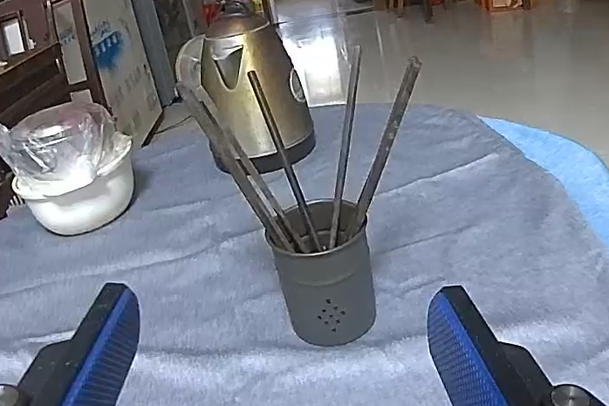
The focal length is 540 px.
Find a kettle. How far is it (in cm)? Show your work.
Pixel: (237, 46)
Opposite edges: (207, 31), (311, 150)
Size in the image = √((311 - 207)² + (150 - 31)²) = 158 px
True size ≈ 22.1 cm
Distance = focal length × true size / size in the image = 540 × 22.1 / 158 = 75.5 cm
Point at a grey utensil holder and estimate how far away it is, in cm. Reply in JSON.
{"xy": [330, 298], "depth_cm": 40.0}
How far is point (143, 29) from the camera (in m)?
2.901
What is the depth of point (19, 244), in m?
0.688
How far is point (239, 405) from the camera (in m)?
0.382
